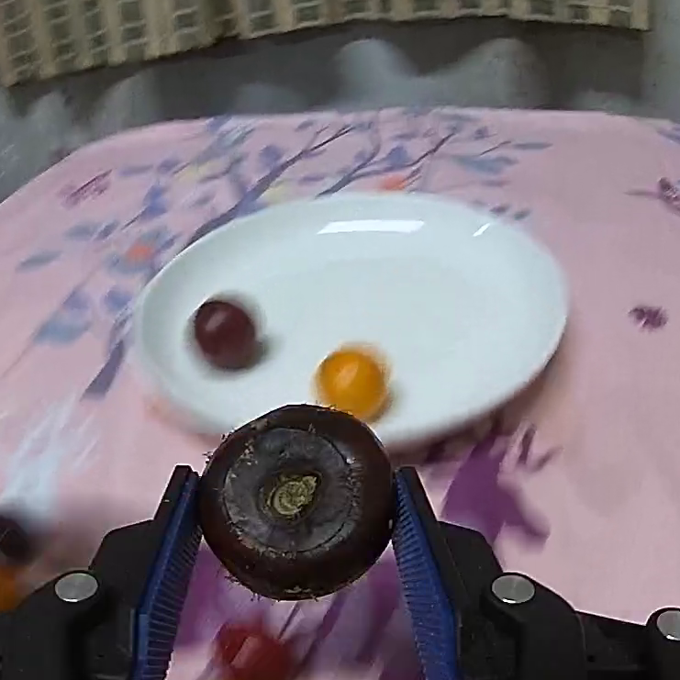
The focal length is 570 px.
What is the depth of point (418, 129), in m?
0.577
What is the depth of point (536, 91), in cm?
94.0
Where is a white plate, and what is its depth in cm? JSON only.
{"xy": [443, 287], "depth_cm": 35.6}
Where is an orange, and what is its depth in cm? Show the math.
Pixel: (351, 373)
Edges: (319, 366), (388, 393)
Size in the image = √((388 − 319)² + (393 − 366)²) = 74 px
True size ≈ 3.5 cm
Distance = focal length × true size / size in the image = 570 × 3.5 / 74 = 27.0 cm
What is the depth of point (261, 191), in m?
0.516
